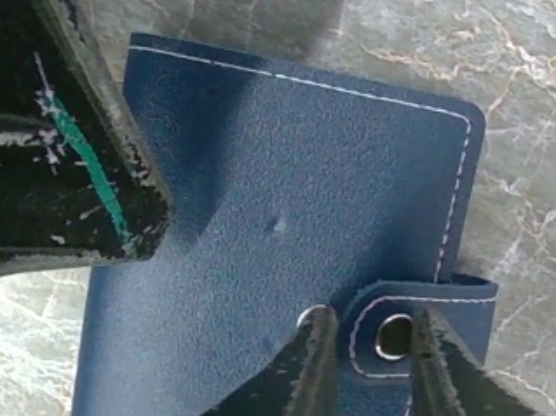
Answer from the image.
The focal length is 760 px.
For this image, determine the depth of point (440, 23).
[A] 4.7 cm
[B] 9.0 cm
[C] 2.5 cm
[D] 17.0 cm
[D]
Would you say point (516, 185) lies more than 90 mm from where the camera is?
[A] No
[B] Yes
[B]
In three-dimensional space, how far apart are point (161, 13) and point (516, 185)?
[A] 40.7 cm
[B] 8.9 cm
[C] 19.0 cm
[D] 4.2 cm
[B]
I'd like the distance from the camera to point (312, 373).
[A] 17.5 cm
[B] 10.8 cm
[B]
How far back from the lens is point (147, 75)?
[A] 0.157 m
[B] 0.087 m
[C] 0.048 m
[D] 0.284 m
[A]
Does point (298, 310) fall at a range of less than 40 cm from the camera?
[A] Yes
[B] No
[A]
